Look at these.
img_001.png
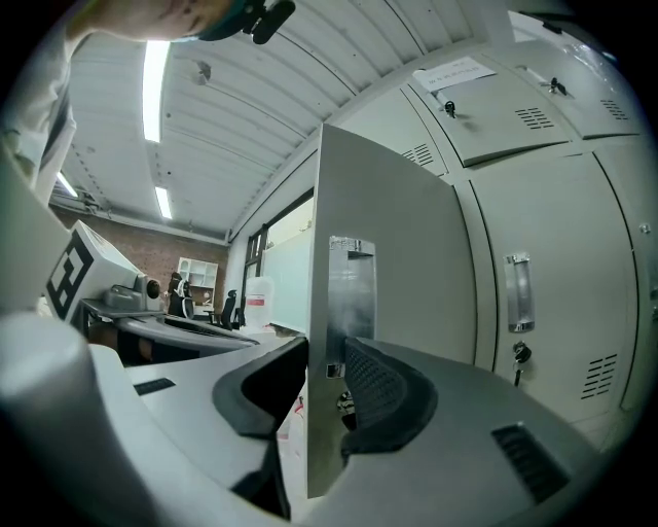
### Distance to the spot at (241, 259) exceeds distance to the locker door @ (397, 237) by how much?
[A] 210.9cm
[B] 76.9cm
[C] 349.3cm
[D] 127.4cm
C

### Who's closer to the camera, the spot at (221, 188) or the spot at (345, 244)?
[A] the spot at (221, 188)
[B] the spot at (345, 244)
B

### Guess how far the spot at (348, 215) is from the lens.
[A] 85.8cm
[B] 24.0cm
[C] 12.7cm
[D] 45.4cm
C

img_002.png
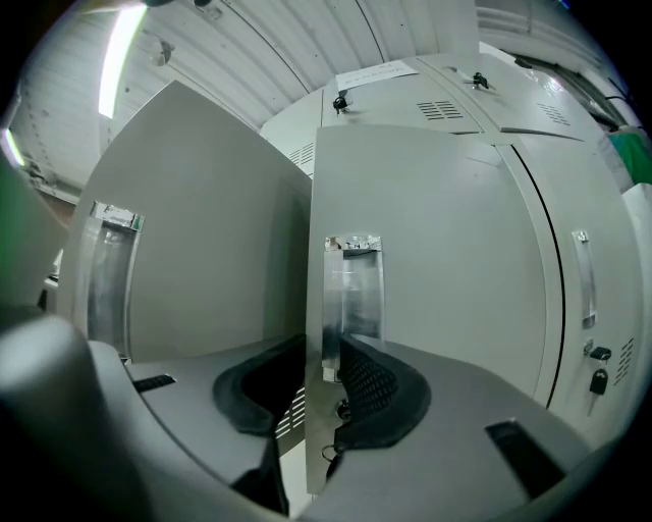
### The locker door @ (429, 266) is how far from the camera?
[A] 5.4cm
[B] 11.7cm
B

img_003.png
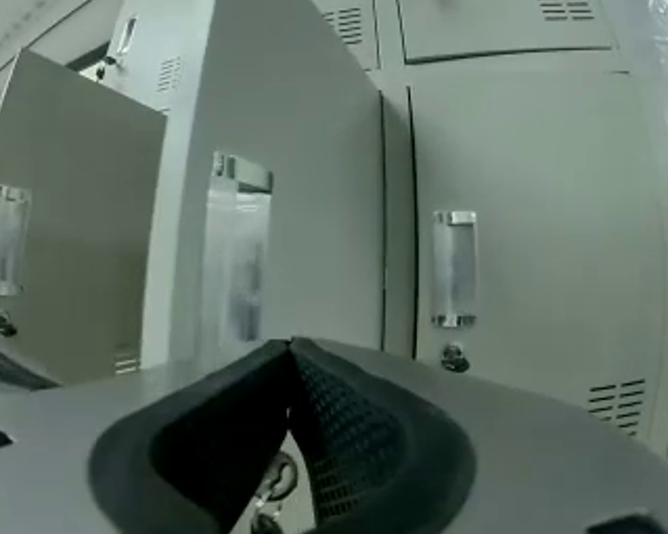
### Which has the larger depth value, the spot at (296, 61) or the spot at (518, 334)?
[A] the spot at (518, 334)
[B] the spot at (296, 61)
A

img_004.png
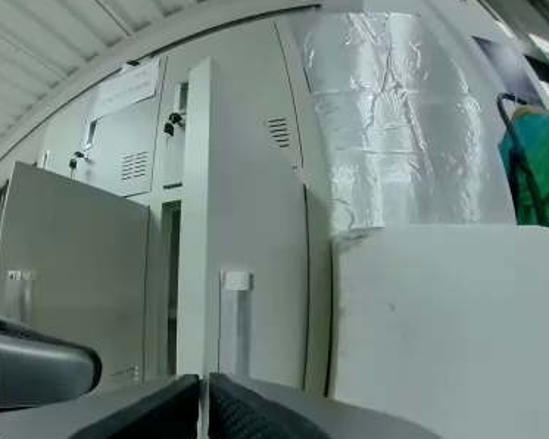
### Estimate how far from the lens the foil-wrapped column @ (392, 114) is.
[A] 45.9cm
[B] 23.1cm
A

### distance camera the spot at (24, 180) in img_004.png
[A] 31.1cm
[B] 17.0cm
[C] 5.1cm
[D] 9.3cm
B

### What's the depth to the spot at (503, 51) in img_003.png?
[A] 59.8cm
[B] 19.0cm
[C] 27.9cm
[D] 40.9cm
C

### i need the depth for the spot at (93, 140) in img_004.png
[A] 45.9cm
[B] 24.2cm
A

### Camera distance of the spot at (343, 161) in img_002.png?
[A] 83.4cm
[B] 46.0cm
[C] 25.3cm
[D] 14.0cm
D

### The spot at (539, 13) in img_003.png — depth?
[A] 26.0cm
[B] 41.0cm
A

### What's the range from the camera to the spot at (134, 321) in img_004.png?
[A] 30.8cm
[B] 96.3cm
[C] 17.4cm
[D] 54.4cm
A

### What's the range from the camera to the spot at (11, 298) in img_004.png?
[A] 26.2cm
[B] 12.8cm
B

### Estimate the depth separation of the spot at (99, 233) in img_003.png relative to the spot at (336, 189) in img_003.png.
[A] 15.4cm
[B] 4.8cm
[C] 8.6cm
C

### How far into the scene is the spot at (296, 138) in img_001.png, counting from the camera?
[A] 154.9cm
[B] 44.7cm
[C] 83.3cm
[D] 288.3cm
A

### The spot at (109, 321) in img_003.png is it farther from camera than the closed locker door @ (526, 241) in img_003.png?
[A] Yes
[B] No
A

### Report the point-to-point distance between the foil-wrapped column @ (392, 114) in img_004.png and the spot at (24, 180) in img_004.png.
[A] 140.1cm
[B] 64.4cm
B

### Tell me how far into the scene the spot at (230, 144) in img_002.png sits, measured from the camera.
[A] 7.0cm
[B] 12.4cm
B

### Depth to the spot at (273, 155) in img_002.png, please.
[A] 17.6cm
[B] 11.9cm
A

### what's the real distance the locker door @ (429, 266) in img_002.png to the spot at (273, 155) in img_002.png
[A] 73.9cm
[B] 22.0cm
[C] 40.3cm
B

